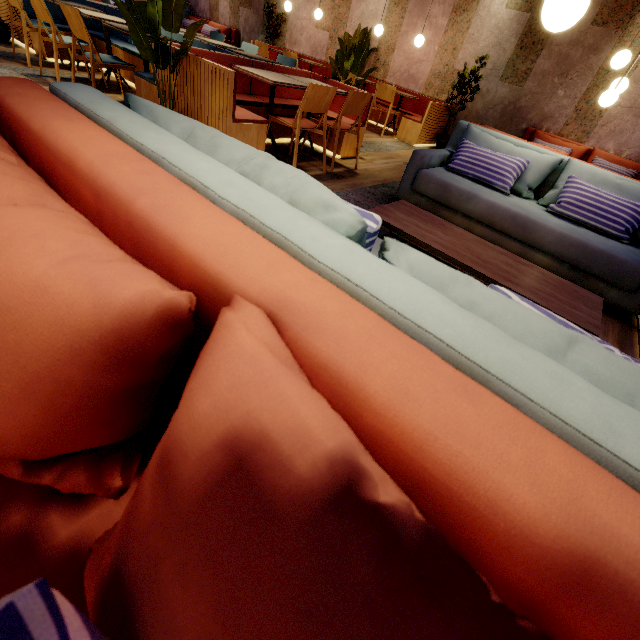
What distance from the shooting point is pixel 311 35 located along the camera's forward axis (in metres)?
8.43

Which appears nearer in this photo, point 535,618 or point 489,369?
point 535,618

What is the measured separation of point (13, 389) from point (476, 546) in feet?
2.02

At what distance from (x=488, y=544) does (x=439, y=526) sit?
51 millimetres

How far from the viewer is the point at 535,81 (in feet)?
19.9

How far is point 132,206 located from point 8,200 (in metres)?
0.20

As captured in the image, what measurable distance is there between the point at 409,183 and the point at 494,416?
337 cm

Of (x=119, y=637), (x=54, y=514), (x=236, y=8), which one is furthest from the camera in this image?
(x=236, y=8)

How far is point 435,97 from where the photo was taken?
7.20 metres

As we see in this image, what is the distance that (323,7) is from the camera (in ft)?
26.2

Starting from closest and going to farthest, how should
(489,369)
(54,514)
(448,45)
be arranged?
(489,369) < (54,514) < (448,45)

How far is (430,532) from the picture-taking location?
0.96 feet

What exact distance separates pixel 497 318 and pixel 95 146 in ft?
3.05

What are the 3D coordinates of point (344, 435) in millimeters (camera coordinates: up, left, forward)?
(-117, -25, 324)

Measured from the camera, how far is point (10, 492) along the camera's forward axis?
551 mm

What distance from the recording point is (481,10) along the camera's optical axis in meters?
6.17

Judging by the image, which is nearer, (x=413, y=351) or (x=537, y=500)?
(x=537, y=500)

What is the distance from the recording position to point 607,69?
546 cm

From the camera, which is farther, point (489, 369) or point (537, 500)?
point (489, 369)

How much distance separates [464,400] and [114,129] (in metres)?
1.06

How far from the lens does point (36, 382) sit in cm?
44

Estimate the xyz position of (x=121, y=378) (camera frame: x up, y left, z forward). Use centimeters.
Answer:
(-8, 28, 45)

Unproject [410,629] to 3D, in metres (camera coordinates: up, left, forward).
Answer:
(-0.21, -0.06, 0.22)
